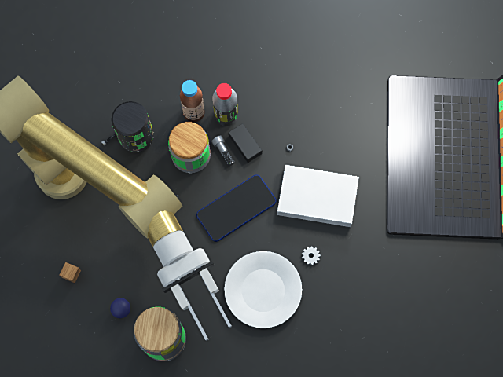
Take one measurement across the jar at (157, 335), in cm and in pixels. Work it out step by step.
True span ~ 8.6 cm
Edge pixels: (143, 350), (177, 316)
Span in pixels = sqrt((177 - 143)**2 + (350 - 316)**2) = 48 px
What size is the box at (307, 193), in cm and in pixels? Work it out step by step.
True span ~ 14.9 cm
Edge pixels: (281, 189), (354, 202)
Span in pixels = sqrt((354 - 281)**2 + (202 - 189)**2) = 74 px
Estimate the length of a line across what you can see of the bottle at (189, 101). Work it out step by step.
True span ~ 4.4 cm
Edge pixels: (181, 103), (202, 99)
Span in pixels = sqrt((202 - 181)**2 + (103 - 99)**2) = 21 px
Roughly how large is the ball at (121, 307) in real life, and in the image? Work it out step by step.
True span ~ 3.8 cm
Edge pixels: (110, 307), (130, 307)
Span in pixels = 130 - 110 = 20 px
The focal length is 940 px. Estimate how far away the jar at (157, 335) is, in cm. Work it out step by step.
Depth = focal length * true span / span in pixels = 940 * 8.6 / 48 = 168.4 cm
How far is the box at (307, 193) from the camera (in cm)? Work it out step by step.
Depth = focal length * true span / span in pixels = 940 * 14.9 / 74 = 189.3 cm
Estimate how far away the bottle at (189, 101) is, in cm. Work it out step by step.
Depth = focal length * true span / span in pixels = 940 * 4.4 / 21 = 197.0 cm
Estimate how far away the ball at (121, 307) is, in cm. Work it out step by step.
Depth = focal length * true span / span in pixels = 940 * 3.8 / 20 = 178.6 cm
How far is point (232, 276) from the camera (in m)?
1.871
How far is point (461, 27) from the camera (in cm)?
203.7
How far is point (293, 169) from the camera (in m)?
1.918
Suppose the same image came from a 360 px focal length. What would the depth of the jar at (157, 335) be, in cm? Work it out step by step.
Depth = focal length * true span / span in pixels = 360 * 8.6 / 48 = 64.5 cm
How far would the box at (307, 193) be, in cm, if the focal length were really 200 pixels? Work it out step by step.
Depth = focal length * true span / span in pixels = 200 * 14.9 / 74 = 40.3 cm
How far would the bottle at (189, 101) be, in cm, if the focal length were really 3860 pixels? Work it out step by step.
Depth = focal length * true span / span in pixels = 3860 * 4.4 / 21 = 808.8 cm
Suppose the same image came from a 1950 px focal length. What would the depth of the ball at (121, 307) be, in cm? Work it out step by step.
Depth = focal length * true span / span in pixels = 1950 * 3.8 / 20 = 370.5 cm
